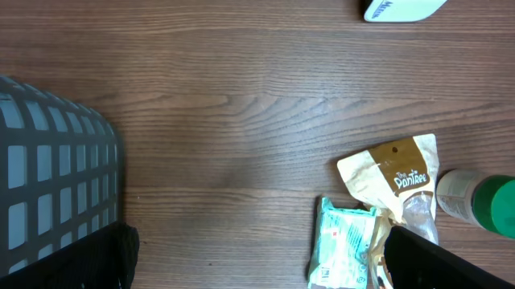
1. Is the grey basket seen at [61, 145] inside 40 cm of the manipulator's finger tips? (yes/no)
Yes
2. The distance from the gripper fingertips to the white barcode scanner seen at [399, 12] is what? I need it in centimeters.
34.6
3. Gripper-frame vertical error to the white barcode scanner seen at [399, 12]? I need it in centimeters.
7.9 up
